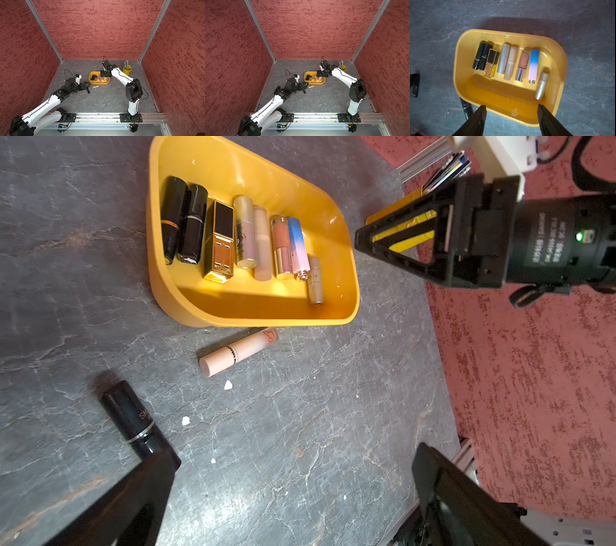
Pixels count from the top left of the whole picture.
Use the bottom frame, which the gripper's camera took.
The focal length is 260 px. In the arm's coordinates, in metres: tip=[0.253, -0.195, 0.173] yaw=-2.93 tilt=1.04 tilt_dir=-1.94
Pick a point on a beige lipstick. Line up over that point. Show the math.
Beige lipstick: at (239, 351)
Spot straight below the gripper: (164, 437)
Gap right in the image ~ 0.058 m
Gap up in the image ~ 0.069 m
Image right, in the arm's axes = (cos(yaw), sin(yaw)) = (cos(-2.93), sin(-2.93)) = (-0.978, -0.210)
Image up, in the arm's axes = (-sin(yaw), cos(yaw)) = (0.210, -0.978)
Move = gap right * image right + gap up * image up = 0.058 * (-0.978, -0.210) + 0.069 * (0.210, -0.978) = (-0.042, -0.080) m
Target = tip + move = (0.253, -0.195) + (-0.042, -0.080) = (0.211, -0.275) m
Length of the move = sqrt((-0.042)**2 + (-0.080)**2) = 0.090 m
Lined up to begin with (within 0.02 m)? 0.090 >= 0.02, so no
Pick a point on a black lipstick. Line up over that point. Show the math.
Black lipstick: at (130, 420)
Spot straight below the gripper: (164, 437)
Gap right in the image ~ -0.026 m
Gap up in the image ~ 0.012 m
Image right, in the arm's axes = (cos(yaw), sin(yaw)) = (cos(-2.93), sin(-2.93)) = (-0.978, -0.210)
Image up, in the arm's axes = (-sin(yaw), cos(yaw)) = (0.210, -0.978)
Move = gap right * image right + gap up * image up = -0.026 * (-0.978, -0.210) + 0.012 * (0.210, -0.978) = (0.028, -0.006) m
Target = tip + move = (0.253, -0.195) + (0.028, -0.006) = (0.281, -0.201) m
Length of the move = sqrt(0.028**2 + (-0.006)**2) = 0.029 m
Lined up to begin with (within 0.02 m)? 0.029 >= 0.02, so no
